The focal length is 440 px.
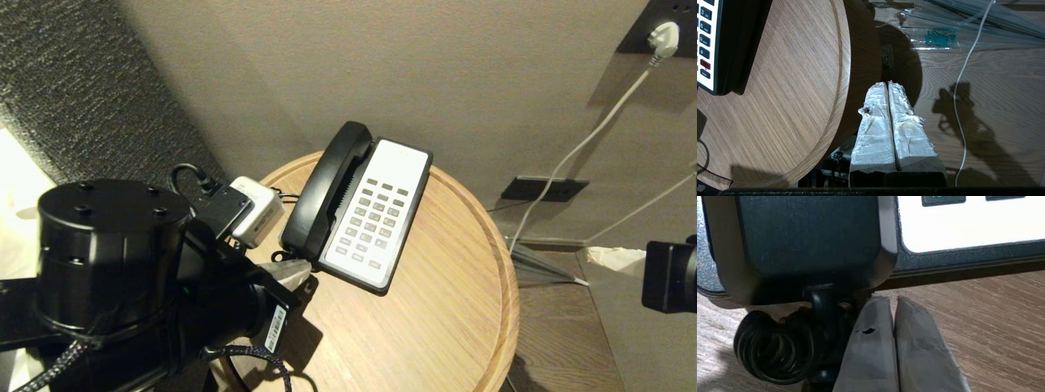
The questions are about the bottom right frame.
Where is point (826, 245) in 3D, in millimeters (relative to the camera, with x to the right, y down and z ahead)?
(-10, -11, 101)

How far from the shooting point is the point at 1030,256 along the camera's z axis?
0.16 meters

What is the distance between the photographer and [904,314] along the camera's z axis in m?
0.11

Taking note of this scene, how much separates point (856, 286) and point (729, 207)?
0.04m

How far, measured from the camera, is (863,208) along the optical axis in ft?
0.33

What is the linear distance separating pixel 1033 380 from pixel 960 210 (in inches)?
3.19

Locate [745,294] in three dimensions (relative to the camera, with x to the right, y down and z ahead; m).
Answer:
(-0.032, 0.000, 0.110)

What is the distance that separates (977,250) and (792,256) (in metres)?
0.07

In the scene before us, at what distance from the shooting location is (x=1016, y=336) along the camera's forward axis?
0.598 ft

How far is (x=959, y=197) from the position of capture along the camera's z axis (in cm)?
14.7

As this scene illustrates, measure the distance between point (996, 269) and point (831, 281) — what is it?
97mm

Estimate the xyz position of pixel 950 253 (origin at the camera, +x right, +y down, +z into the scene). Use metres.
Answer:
(0.026, -0.013, 0.149)

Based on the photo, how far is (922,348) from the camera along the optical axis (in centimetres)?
10.1

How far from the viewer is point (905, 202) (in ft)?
0.48

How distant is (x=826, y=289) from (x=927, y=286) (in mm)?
75

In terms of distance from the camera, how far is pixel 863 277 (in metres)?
0.11

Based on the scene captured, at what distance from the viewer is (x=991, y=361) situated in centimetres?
18.0

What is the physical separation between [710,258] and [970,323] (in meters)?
0.10
